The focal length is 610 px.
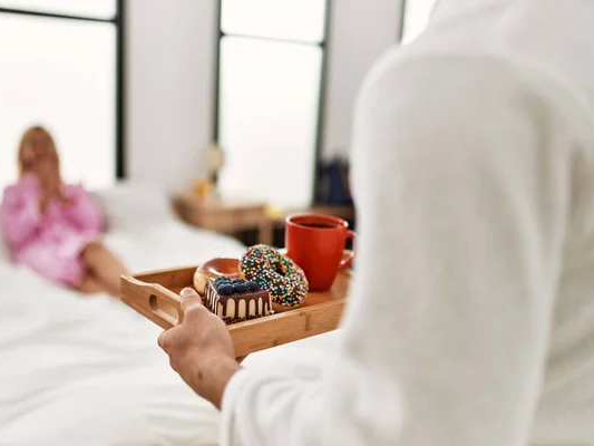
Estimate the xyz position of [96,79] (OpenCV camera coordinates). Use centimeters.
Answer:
(-120, -86, 361)

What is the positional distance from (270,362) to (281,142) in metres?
3.70

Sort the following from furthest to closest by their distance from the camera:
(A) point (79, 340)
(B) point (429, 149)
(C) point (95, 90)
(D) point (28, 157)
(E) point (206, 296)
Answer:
(C) point (95, 90)
(D) point (28, 157)
(A) point (79, 340)
(E) point (206, 296)
(B) point (429, 149)

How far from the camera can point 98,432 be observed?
4.62 feet

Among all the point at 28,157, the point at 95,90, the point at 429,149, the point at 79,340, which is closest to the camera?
the point at 429,149

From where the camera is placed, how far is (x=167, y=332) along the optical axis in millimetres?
709

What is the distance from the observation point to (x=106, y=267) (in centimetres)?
268

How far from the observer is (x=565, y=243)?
510 mm

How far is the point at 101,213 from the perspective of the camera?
3.29 metres

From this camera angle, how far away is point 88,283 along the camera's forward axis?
268 centimetres

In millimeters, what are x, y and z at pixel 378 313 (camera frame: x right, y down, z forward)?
(63, 71, 476)

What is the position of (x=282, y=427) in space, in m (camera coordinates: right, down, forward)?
(-0.01, 0.19, 0.55)

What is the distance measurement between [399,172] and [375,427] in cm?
20

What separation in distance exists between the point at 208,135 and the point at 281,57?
32.3 inches

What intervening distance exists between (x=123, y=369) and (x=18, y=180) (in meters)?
1.70

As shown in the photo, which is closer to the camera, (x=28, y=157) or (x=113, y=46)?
(x=28, y=157)

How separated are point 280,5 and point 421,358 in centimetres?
418

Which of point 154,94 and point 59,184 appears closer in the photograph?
point 59,184

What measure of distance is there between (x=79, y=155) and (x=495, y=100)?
3.48 metres

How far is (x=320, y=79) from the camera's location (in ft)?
15.0

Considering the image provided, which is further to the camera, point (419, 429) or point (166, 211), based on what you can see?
point (166, 211)

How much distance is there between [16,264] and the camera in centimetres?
284

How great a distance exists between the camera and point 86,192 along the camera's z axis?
326 cm
